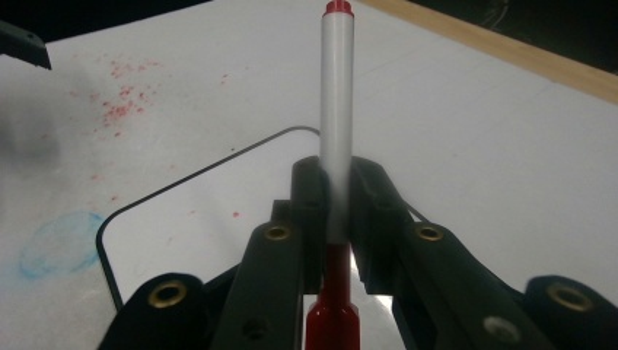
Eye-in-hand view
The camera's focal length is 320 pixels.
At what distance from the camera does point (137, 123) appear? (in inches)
About 10.2 inches.

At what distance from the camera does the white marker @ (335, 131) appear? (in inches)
About 3.7 inches.

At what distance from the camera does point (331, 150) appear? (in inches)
About 3.8 inches.

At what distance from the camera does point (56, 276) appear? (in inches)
About 6.7 inches.

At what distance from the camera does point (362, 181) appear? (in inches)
About 3.4 inches.

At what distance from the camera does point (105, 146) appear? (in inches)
About 9.5 inches.

